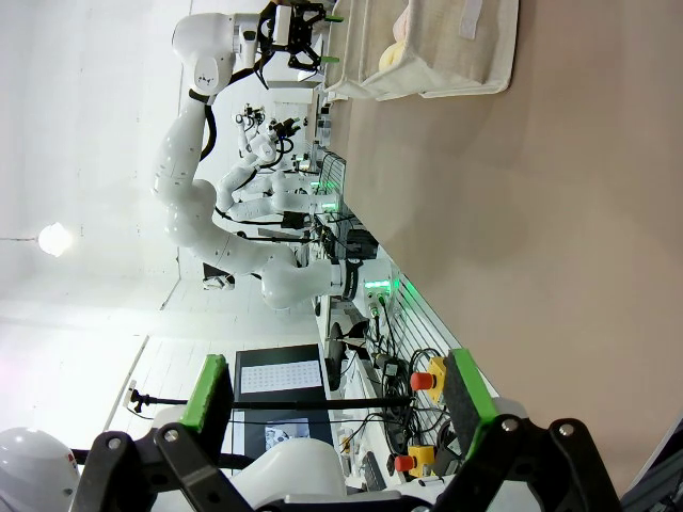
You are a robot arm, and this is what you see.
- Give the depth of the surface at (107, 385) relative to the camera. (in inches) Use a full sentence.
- Looking through the camera, the surface at (107, 385) is about 120.4 in away.
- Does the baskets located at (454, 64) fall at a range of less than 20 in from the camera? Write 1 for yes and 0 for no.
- 1
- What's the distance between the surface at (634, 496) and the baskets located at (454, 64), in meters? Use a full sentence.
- The real-world distance between the surface at (634, 496) and the baskets located at (454, 64) is approximately 0.433 m.
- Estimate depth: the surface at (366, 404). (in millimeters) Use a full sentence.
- From the viewpoint of this photo, the surface at (366, 404) is 859 mm away.
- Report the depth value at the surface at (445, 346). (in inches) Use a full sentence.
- Relative to the camera, the surface at (445, 346) sits at a depth of 32.6 in.
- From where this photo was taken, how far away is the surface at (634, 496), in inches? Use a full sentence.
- Along the camera's viewing axis, the surface at (634, 496) is 7.4 in out.
